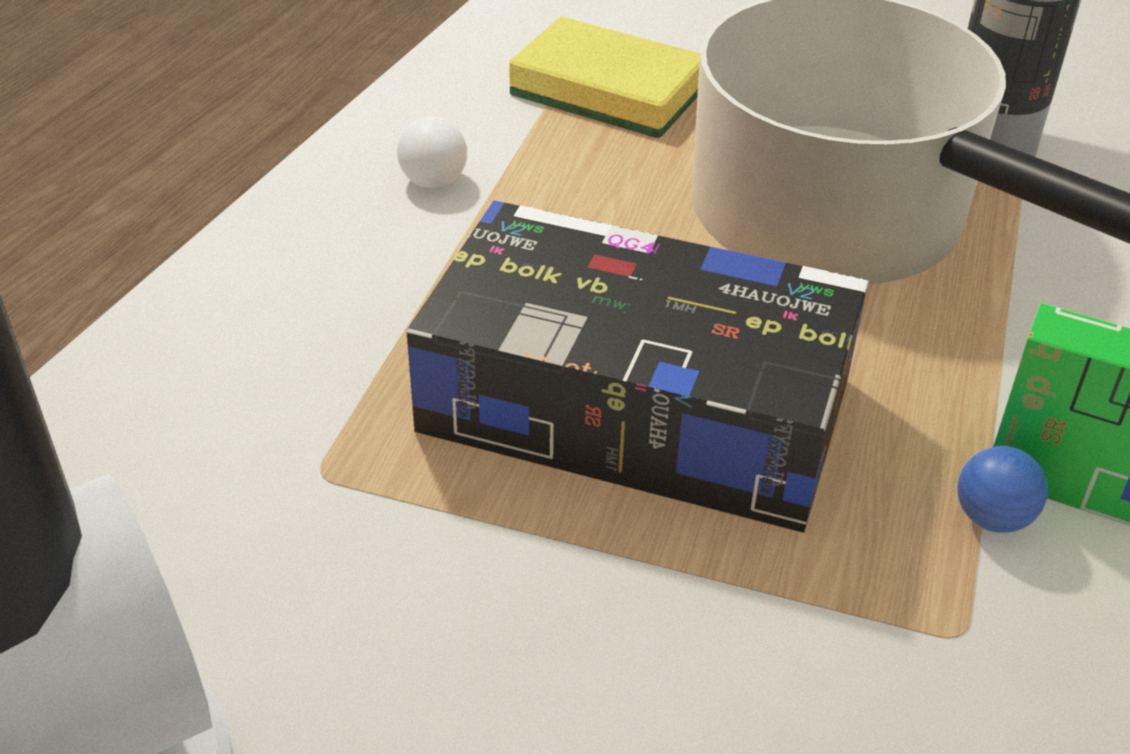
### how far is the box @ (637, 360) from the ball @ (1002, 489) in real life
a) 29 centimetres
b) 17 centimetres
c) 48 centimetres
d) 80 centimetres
b

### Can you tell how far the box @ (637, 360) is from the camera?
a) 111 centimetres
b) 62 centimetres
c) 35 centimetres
b

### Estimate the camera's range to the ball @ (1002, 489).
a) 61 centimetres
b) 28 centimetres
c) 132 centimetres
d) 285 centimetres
a

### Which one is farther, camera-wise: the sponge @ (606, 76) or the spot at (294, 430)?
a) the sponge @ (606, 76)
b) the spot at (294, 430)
a

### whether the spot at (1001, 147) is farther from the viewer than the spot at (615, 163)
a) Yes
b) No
b

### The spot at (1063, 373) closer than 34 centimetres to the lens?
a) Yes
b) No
b

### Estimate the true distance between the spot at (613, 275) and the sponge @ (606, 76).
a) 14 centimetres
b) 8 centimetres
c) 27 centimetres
c

